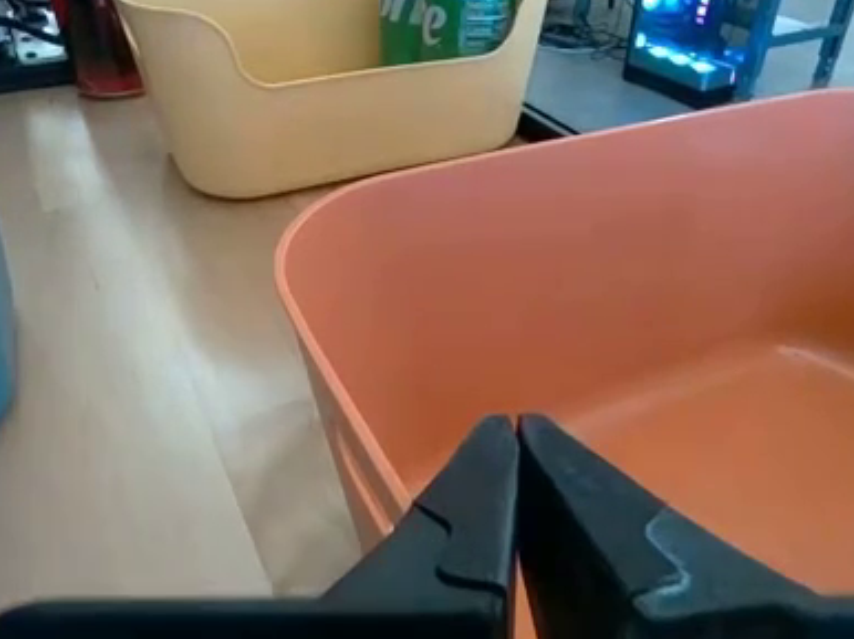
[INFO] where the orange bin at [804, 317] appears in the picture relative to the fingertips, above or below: above
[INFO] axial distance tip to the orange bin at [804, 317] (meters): 0.215
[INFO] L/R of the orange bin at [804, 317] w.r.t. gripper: right
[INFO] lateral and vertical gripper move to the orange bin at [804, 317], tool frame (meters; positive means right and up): [0.154, -0.052]
